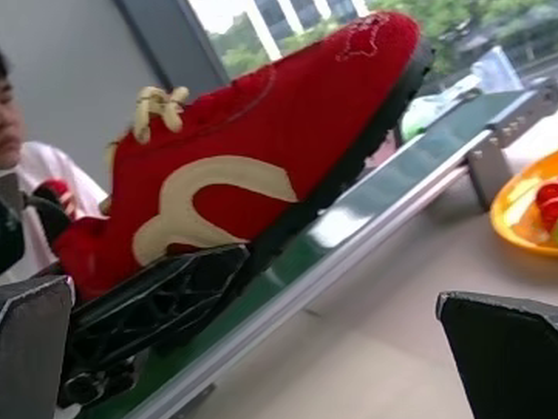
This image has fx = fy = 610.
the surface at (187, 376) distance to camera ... 0.416 m
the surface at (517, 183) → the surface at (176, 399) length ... 0.332 m
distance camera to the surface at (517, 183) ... 0.535 m
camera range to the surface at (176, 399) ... 0.415 m
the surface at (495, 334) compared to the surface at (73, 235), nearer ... The surface at (495, 334)
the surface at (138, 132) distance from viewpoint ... 0.225 m
